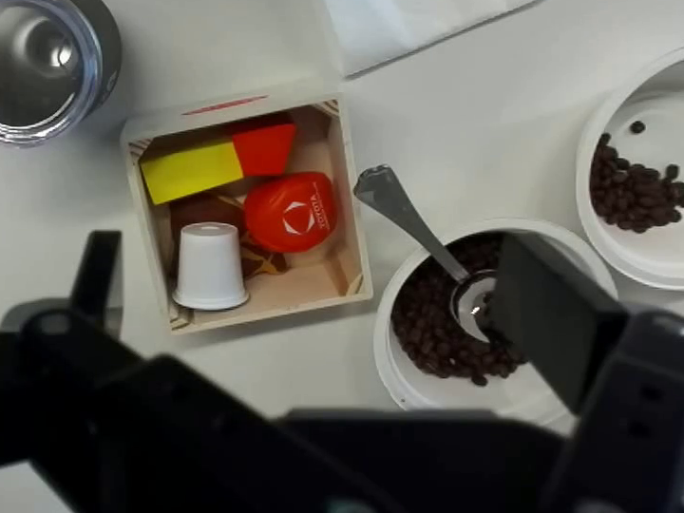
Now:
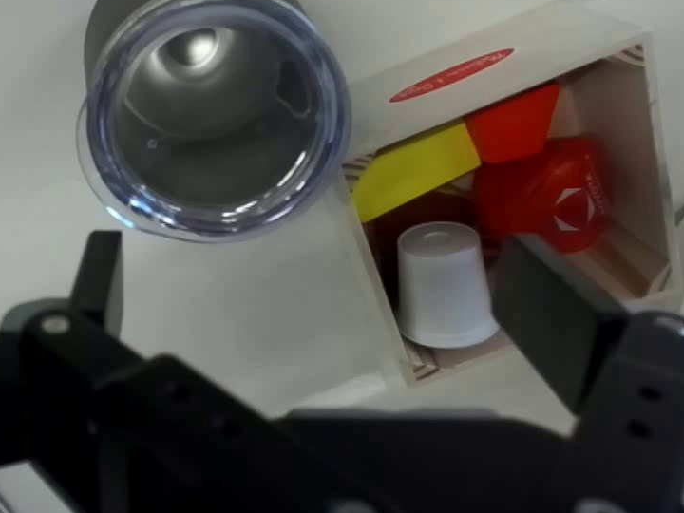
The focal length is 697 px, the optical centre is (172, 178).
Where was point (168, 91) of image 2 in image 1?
[19, 66]
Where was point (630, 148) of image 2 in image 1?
[341, 181]
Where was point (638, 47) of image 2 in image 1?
[335, 101]
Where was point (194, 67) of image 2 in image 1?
[50, 65]
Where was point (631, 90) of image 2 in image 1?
[337, 135]
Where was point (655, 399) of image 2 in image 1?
on the gripper
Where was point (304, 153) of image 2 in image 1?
[71, 100]
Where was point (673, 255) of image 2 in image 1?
[364, 265]
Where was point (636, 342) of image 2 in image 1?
on the gripper
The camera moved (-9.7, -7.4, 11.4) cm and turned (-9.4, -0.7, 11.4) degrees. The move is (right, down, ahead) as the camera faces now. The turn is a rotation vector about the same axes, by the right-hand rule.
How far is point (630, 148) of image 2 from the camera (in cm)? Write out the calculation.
Match in image 1: (341, 181)
Lens distortion: small
Corrected for the turn = (341, 181) rotated by (9.4, 0.7, -11.4) degrees = (339, 31)
Shift in x = 339 - 630 = -291 px
Pixels from centre = 339 - 172 = 167 px
Depth = (focal length * move right - pixels from centre * move ahead) / shift = (697 * (-9.7) - 167 * 11.4) / (-291) = (-6760.9 - 1903.8) / (-291) = -8664.7 / (-291) = 29.8 cm
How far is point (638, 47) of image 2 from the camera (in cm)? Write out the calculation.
Match in image 1: (335, 101)
Lens distortion: small
Corrected for the turn = (335, 101) rotated by (9.4, 0.7, -11.4) degrees = (319, -51)
Shift in x = 319 - 638 = -319 px
Pixels from centre = 319 - 172 = 147 px
Depth = (focal length * move right - pixels from centre * move ahead) / shift = (697 * (-9.7) - 147 * 11.4) / (-319) = (-6760.9 - 1675.8) / (-319) = -8436.7 / (-319) = 26.4 cm
